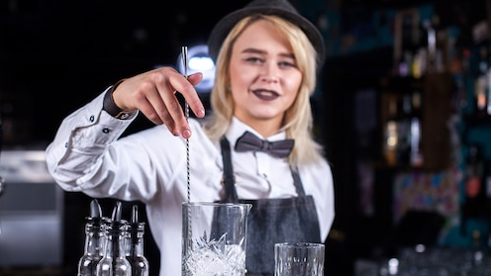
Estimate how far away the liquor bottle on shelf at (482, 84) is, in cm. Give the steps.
Edges: (482, 45), (482, 113)
Actual size ≈ 38.2 cm
Apparent size = 113 − 45 = 68 px
Focal length ≈ 830 px
Depth = focal length × actual size ÷ apparent size = 830 × 38.2 ÷ 68 = 466.3 cm
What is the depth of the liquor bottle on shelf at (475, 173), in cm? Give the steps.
Edges: (475, 144), (473, 202)
Actual size ≈ 33.4 cm
Apparent size = √((475 − 473)² + (202 − 144)²) = 58 px
Depth = focal length × actual size ÷ apparent size = 830 × 33.4 ÷ 58 = 478.0 cm
